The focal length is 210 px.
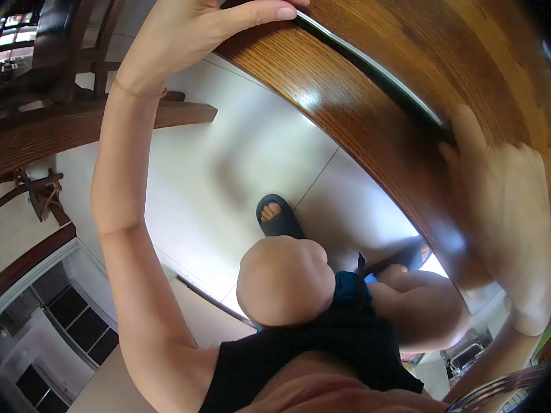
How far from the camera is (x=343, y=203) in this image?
24.35 inches

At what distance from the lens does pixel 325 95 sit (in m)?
0.127

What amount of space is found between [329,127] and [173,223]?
76.3 centimetres

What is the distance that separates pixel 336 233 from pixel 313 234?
7.5 cm

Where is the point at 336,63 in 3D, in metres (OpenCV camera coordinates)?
(0.043, -0.098, 0.117)

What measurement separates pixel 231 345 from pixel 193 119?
598 mm

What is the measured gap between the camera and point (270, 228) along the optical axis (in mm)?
664

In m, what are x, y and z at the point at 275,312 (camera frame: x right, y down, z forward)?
(0.001, 0.126, 0.229)

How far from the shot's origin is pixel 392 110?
0.393 feet

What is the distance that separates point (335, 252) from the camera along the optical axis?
663 millimetres

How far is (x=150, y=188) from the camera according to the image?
0.708 metres

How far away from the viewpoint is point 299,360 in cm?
20.0

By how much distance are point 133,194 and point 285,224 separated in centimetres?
51.1

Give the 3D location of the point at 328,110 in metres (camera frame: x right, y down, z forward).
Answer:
(0.037, -0.065, 0.131)

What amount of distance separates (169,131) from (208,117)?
154 millimetres

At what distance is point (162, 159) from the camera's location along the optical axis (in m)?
0.653

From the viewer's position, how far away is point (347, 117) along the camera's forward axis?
0.130 meters
